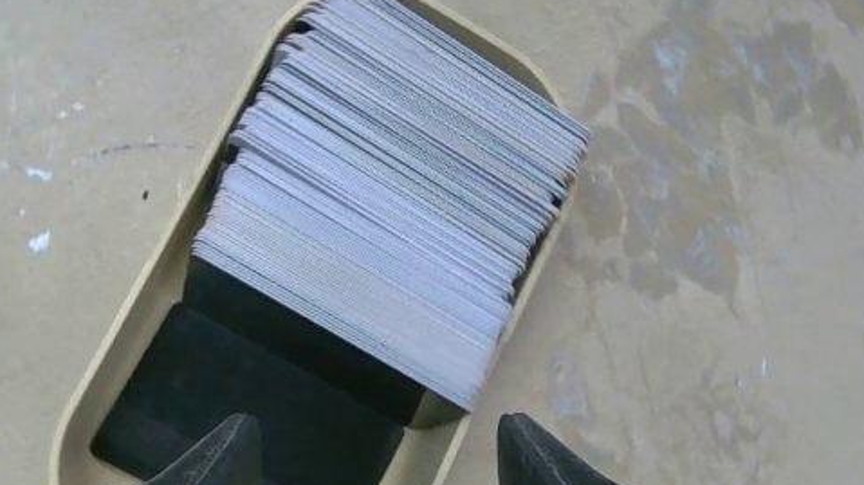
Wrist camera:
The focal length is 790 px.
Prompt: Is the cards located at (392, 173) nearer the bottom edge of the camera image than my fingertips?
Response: No.

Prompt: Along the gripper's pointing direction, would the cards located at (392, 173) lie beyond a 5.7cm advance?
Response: Yes.

